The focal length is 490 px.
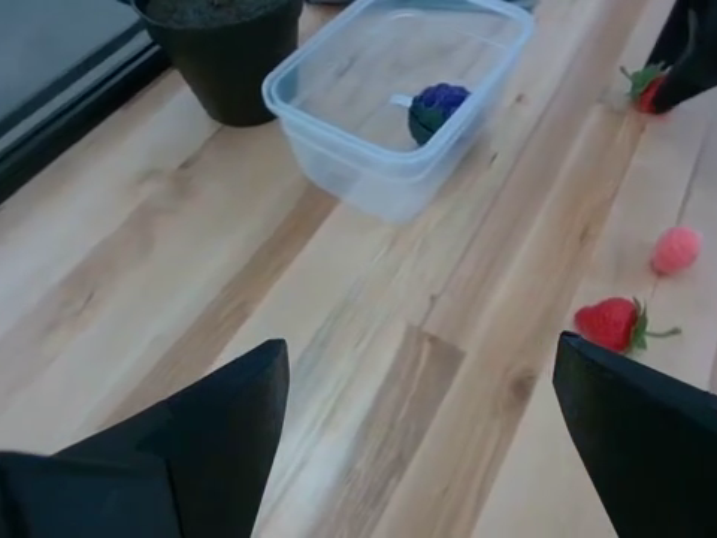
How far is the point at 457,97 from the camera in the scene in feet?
1.107

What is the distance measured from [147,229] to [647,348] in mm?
345

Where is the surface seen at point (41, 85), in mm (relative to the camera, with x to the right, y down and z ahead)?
(-1183, -682, 1831)

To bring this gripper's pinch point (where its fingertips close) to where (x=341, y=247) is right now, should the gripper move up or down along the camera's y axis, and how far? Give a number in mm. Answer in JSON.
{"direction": "up", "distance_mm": 35}

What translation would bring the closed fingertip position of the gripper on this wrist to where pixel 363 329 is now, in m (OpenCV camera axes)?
(-0.010, 0.018, 0.195)

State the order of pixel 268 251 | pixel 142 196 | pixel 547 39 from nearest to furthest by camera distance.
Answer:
pixel 268 251
pixel 142 196
pixel 547 39

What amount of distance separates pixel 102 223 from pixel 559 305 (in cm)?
32.7

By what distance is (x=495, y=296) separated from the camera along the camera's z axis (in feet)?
1.023

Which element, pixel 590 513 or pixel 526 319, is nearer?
pixel 590 513

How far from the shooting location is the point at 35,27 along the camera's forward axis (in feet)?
6.669

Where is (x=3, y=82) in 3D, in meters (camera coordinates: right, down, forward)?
(-1.335, -0.700, 1.852)

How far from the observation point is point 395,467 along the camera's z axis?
26.1 cm

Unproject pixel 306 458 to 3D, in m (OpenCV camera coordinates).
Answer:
(-0.028, 0.104, 0.266)

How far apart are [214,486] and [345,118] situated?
37.1 cm

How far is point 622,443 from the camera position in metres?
0.078

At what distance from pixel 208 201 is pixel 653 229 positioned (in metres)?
0.323

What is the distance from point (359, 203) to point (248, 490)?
0.273m

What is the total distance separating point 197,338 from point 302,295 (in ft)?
0.232

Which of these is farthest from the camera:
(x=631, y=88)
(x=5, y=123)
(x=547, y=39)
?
(x=5, y=123)

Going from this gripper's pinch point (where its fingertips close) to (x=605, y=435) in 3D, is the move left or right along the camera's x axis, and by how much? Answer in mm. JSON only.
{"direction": "right", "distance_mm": 30}

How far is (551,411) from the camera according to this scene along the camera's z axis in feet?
0.891

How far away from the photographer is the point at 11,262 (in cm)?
34.5

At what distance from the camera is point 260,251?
340 millimetres

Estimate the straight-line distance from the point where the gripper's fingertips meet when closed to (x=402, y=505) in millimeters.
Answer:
176

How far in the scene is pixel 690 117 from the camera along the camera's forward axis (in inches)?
15.32

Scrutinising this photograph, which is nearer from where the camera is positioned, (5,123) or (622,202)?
(622,202)
